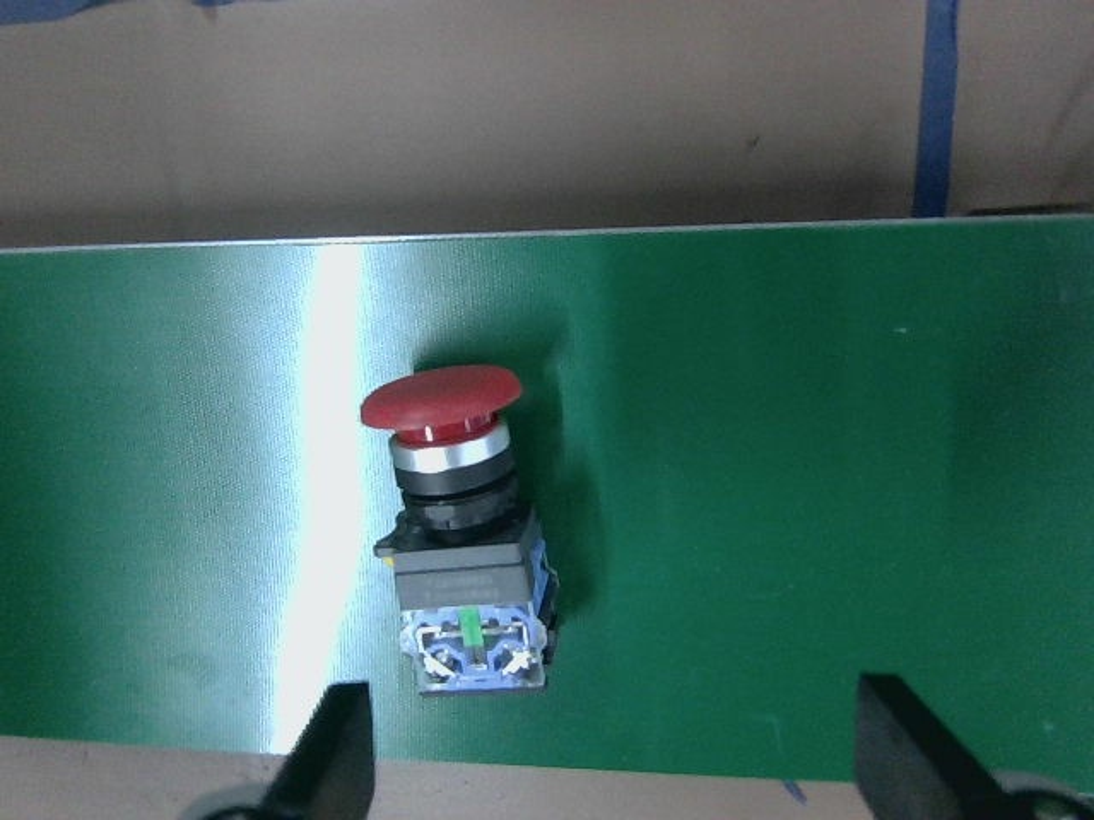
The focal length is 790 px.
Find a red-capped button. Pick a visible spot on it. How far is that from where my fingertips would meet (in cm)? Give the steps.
Where the fingertips would meet: at (608, 696), depth ≈ 16.0 cm
Red-capped button: at (441, 405), depth ≈ 17.7 cm
Ahead = object depth - fingertip depth = 17.7 - 16.0 = 1.7 cm
Right of the fingertips ≈ -3.6 cm
Down from the fingertips ≈ -5.9 cm
Straight-line distance = √(ahead² + right² + down²) = √(1.7² + (-3.6)² + (-5.9)²) = 7.1 cm
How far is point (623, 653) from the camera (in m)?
0.221
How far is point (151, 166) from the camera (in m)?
0.278
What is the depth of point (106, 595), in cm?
23.8
